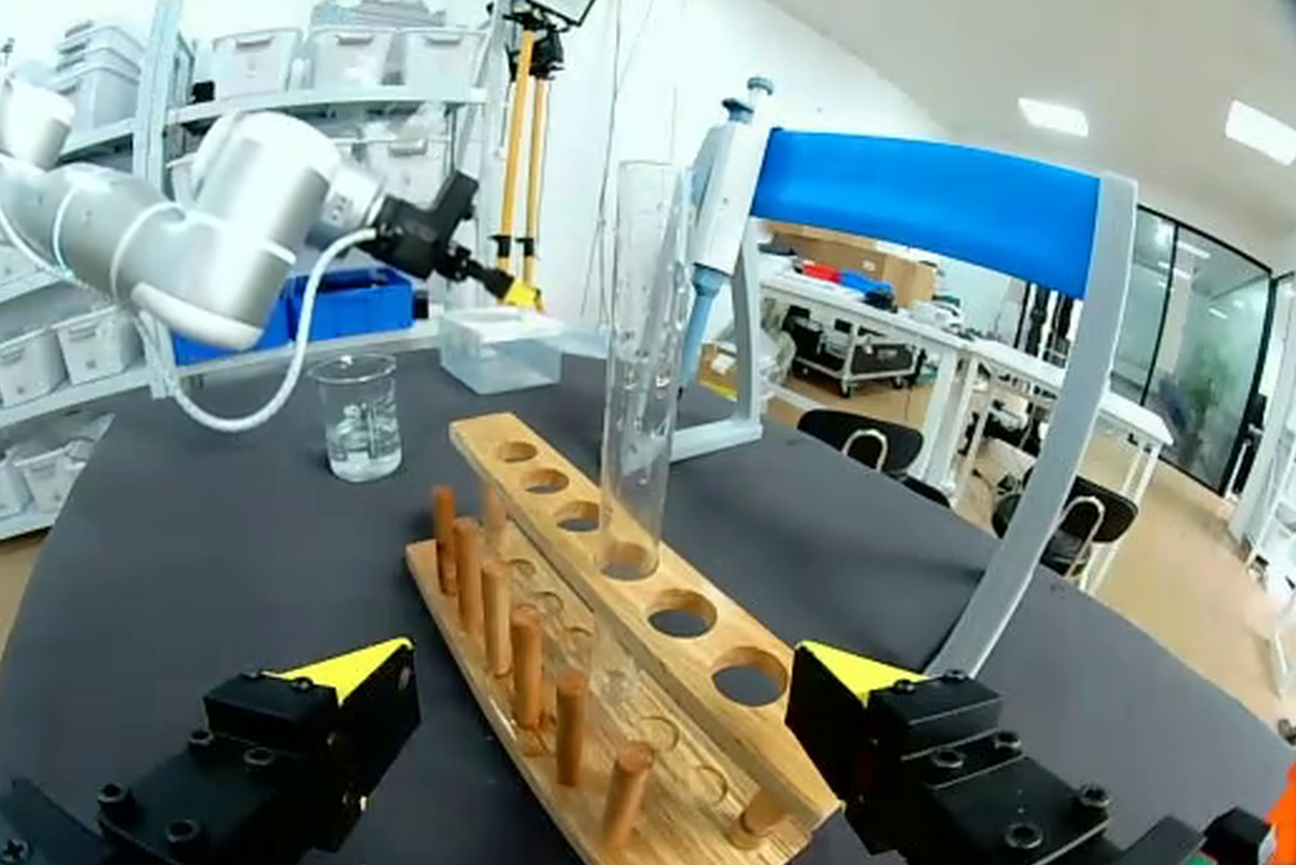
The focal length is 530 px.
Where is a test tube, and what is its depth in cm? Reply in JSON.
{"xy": [655, 201], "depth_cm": 12.2}
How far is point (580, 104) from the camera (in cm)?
213.7
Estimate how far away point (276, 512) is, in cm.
32.0
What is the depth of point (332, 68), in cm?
118.0
